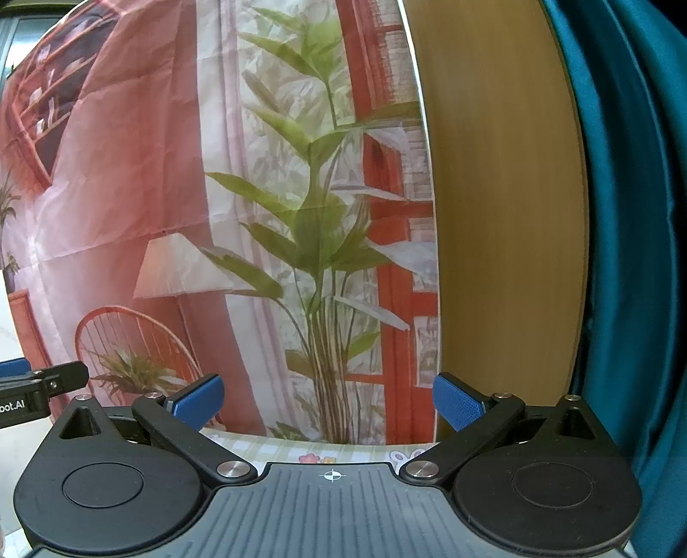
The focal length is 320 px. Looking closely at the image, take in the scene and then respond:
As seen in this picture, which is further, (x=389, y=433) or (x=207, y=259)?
(x=389, y=433)

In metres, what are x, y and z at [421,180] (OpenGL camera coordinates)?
(0.151, 0.195, -0.482)

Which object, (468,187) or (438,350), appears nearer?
(468,187)

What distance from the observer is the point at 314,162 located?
19.41 inches

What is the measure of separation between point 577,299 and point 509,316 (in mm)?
150

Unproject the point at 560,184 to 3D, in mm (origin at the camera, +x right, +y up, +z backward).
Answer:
(416, 207, -437)

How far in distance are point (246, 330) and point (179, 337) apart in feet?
0.525

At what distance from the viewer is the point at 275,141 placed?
0.487m

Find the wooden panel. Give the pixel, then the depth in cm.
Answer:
[507, 215], 49.6 cm

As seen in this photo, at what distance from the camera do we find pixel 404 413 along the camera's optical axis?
613mm

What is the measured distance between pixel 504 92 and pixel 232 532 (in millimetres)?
653

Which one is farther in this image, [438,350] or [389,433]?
[389,433]

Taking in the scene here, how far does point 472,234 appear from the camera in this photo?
0.526 meters

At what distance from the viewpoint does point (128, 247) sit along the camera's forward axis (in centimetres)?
56.3

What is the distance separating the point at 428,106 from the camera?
1.552 feet

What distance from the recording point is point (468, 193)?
50.9 centimetres

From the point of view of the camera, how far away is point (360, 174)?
0.492m

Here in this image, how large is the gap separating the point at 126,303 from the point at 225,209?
32.2 centimetres
